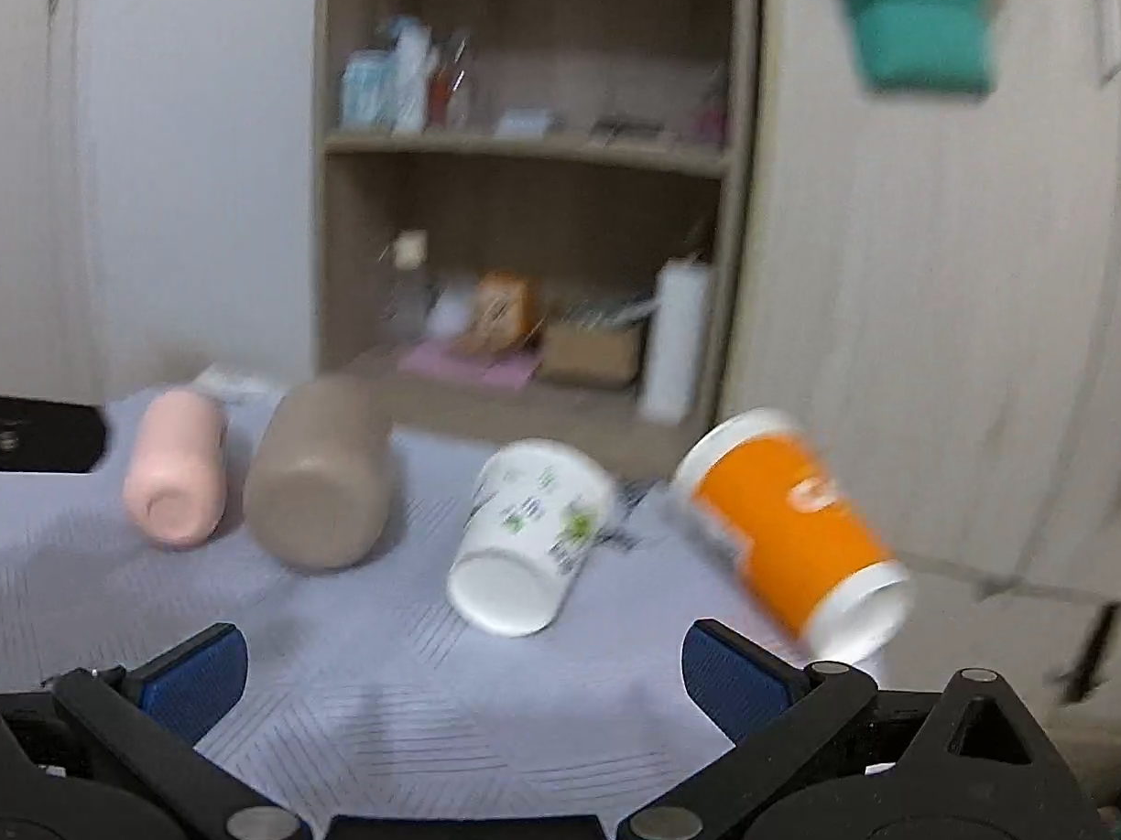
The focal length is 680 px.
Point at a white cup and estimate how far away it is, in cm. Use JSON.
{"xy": [531, 536], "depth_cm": 30.6}
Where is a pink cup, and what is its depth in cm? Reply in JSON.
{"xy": [176, 472], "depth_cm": 34.4}
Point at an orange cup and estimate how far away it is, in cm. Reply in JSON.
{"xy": [792, 532], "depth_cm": 31.1}
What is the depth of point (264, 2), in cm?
99.7
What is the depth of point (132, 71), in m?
1.132
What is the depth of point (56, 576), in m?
0.331
